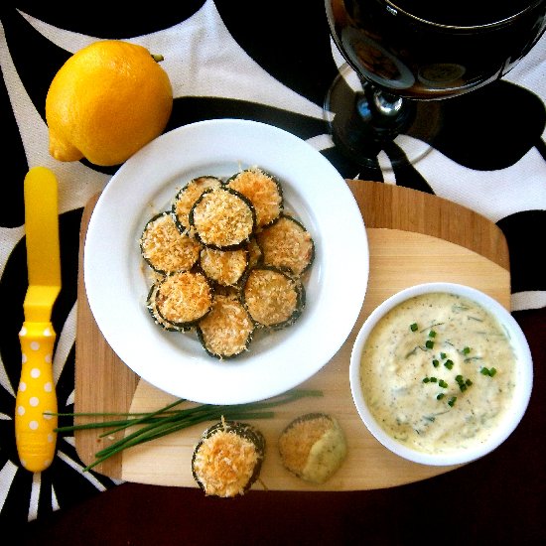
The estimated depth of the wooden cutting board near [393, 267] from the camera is 0.616m.
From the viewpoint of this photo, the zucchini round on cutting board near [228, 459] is 0.584m away.
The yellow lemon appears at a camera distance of 0.564m.
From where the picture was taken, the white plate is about 0.613m away.
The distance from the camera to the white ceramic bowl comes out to 0.552m.
